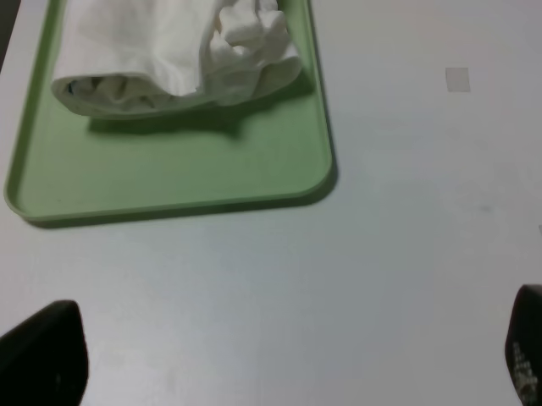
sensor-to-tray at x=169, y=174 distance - 41.8 cm.
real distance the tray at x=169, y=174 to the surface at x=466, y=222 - 23.3 cm.
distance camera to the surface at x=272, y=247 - 38.2 cm.
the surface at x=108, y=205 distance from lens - 40.6 cm.
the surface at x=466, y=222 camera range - 38.1 cm.
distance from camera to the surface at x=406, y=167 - 41.1 cm.
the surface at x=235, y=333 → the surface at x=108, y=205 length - 14.7 cm.
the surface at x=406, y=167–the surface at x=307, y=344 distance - 16.4 cm.
